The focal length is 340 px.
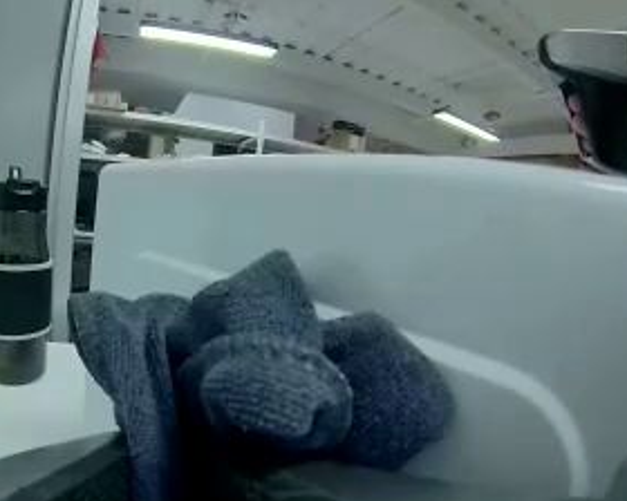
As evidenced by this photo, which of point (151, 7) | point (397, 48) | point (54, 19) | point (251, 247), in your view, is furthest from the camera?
point (397, 48)

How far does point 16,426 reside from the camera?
0.22 m

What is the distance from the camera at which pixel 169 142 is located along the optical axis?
3098mm

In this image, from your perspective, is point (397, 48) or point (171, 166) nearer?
point (171, 166)

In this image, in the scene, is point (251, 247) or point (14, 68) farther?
point (14, 68)

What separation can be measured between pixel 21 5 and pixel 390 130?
453.8 cm

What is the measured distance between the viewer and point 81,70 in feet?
1.50

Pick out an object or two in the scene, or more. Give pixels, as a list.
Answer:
- bunched blue-grey knitted cloth (258,372)

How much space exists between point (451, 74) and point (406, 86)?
624 mm

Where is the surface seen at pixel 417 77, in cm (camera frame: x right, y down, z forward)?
(128.5, -192.0, 393.3)

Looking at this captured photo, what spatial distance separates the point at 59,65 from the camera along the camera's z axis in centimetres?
43.2

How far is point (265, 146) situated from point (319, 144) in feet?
2.44

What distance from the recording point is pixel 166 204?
133 millimetres

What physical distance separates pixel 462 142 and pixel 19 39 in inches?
226.16

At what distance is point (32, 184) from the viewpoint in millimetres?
281

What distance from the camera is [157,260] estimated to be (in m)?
0.13

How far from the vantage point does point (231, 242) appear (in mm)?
123

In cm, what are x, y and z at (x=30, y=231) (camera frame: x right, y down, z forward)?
(-30.6, -2.6, 28.5)
